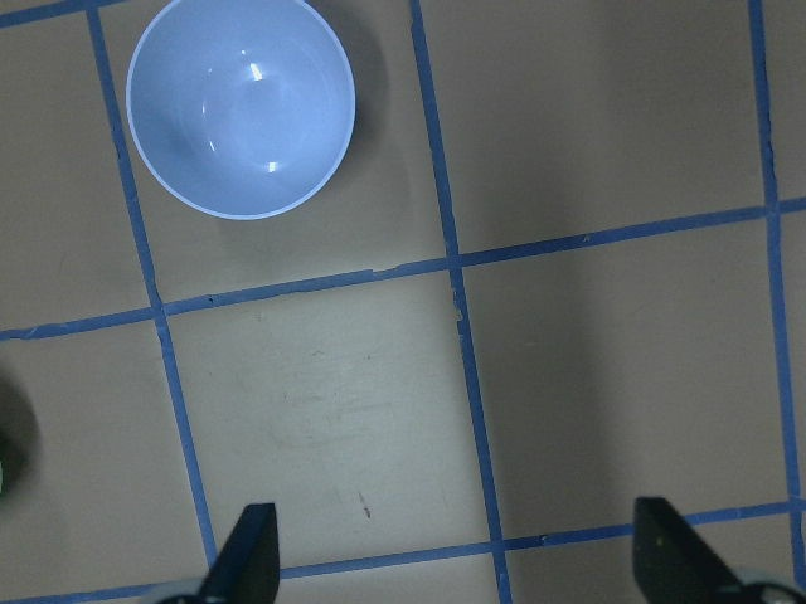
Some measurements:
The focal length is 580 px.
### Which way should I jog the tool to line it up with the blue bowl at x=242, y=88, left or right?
left

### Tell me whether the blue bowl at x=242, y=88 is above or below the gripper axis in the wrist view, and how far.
0.19 m up

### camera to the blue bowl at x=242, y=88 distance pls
0.43 m

